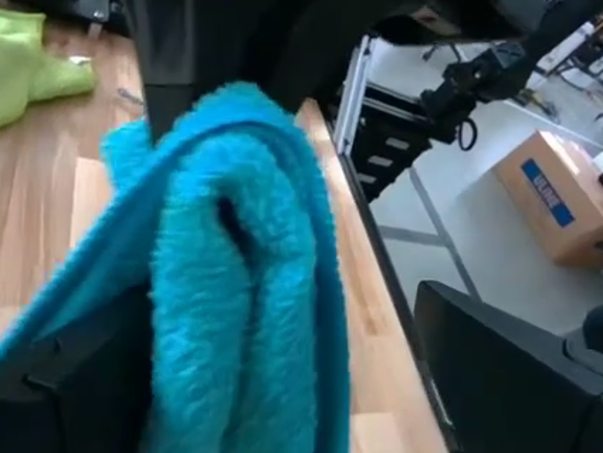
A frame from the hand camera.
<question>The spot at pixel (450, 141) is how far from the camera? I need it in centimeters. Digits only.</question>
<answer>81.8</answer>
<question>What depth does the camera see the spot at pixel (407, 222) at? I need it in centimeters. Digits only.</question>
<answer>251.1</answer>
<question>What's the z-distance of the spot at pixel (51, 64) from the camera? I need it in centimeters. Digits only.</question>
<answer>39.3</answer>
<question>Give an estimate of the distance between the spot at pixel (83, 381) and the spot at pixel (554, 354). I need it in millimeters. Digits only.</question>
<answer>68</answer>
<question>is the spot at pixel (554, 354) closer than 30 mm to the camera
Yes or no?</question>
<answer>No.</answer>
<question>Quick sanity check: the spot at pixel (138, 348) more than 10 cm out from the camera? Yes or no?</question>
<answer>No.</answer>
